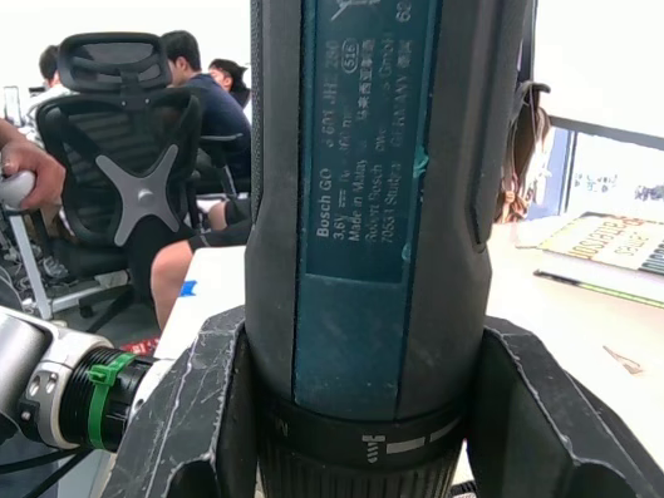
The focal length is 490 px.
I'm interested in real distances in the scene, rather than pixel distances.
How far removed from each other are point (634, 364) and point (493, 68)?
412mm

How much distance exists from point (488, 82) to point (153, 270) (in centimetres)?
123.5

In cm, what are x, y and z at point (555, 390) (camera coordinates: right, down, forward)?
(2.9, 1.9, 6.5)

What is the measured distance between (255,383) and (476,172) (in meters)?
0.04

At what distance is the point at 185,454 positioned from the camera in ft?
0.19

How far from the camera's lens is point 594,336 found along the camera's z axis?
0.43 meters

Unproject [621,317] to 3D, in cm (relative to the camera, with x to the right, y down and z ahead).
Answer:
(27.0, 6.5, 46.0)

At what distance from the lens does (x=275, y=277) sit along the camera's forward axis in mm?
68

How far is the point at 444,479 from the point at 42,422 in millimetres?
256

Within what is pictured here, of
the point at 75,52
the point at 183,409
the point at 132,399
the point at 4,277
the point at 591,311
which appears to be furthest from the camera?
the point at 75,52

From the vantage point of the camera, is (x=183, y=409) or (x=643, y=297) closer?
(x=183, y=409)

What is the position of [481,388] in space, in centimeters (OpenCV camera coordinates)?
(2.4, 2.2, 7.8)

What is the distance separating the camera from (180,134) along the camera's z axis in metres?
1.45

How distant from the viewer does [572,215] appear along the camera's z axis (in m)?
0.73

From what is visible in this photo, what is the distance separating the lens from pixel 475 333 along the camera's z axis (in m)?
0.07

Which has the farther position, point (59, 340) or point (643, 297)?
point (643, 297)

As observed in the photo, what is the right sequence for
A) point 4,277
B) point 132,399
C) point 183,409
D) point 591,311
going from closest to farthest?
1. point 183,409
2. point 132,399
3. point 591,311
4. point 4,277

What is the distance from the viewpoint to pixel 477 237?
6.6 cm

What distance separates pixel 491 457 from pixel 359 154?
0.164 feet

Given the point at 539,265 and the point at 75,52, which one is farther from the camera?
the point at 75,52

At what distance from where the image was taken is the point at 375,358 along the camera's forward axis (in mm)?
67

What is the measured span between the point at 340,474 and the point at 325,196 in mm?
43

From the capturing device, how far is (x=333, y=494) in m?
0.08
